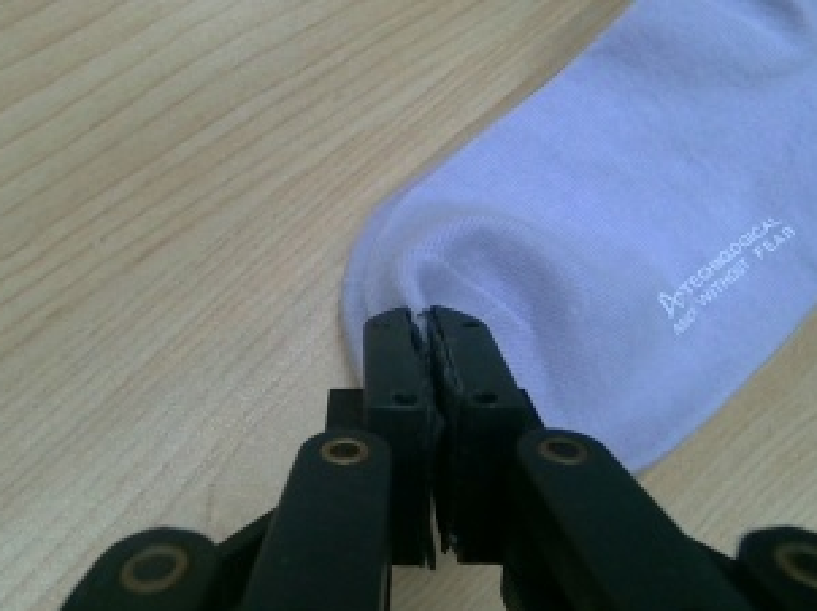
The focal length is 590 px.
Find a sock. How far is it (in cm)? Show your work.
Pixel: (647, 220)
Endpoints: (558, 78), (776, 351)
Size in pixels = √((776 - 558)² + (351 - 78)²) = 349 px
Actual size ≈ 8.5 cm
Depth = focal length × actual size / size in pixels = 590 × 8.5 / 349 = 14.4 cm
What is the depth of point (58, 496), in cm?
11.6
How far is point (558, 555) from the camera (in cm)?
6.0
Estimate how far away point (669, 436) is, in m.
0.115
